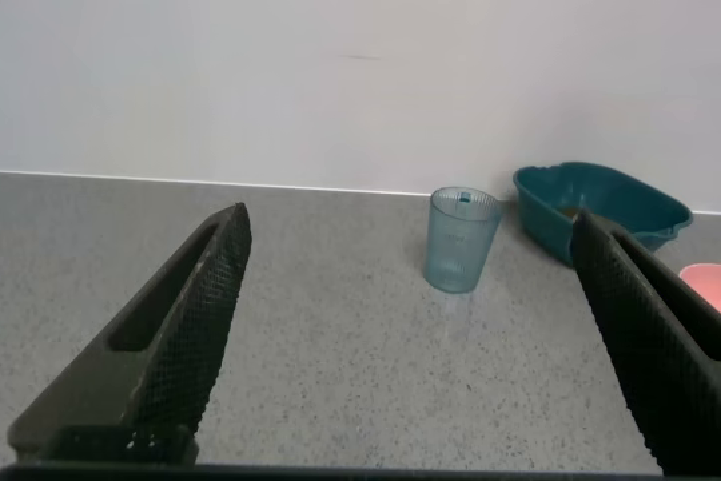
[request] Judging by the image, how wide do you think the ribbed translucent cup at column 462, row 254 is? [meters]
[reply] Probably around 0.069 meters.
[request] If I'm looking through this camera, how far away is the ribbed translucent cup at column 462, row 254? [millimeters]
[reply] I'd estimate 493 millimeters.
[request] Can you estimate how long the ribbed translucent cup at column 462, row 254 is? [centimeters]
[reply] It measures roughly 12.7 centimeters.
